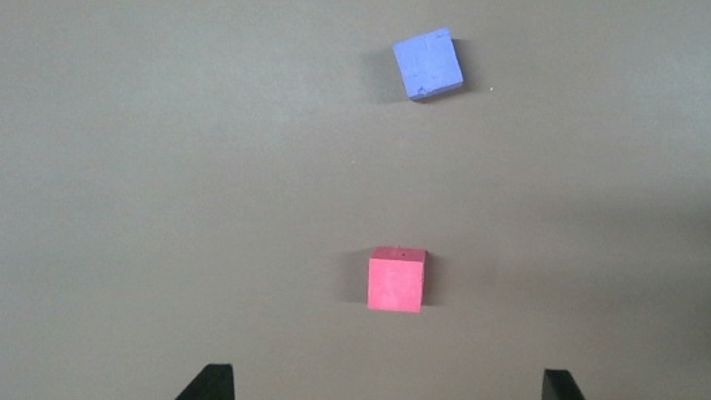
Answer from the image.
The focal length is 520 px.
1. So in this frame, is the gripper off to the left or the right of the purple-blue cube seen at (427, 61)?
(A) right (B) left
(B)
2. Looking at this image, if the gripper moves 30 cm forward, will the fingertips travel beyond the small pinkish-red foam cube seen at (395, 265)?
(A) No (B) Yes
(A)
